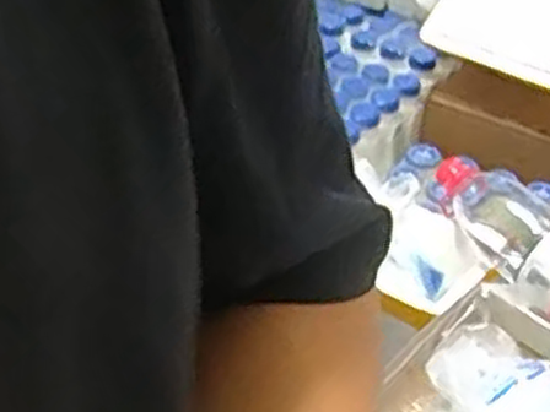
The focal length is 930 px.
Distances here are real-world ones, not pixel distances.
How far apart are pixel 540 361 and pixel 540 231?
14.0cm

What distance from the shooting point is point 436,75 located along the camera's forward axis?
1300 millimetres

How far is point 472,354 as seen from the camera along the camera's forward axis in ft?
2.662

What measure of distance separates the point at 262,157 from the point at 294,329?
2.57 inches

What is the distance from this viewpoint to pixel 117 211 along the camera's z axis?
0.207 m

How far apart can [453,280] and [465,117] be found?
0.347 metres

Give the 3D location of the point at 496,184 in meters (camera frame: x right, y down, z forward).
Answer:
(0.238, -0.023, 0.983)

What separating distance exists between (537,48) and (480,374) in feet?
1.680

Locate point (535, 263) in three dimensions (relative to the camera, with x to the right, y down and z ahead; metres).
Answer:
(0.259, 0.056, 0.899)

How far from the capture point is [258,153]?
0.913ft

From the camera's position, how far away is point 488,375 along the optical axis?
2.626 feet

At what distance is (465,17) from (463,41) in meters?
0.047

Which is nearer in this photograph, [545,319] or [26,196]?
[26,196]

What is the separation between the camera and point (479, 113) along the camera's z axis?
1249mm

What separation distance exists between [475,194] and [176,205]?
79.3cm

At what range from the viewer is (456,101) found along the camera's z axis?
126.9cm

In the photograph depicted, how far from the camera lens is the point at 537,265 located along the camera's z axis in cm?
89.8

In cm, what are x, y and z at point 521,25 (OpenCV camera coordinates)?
(31.5, -23.0, 118.1)

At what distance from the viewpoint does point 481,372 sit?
2.622 ft
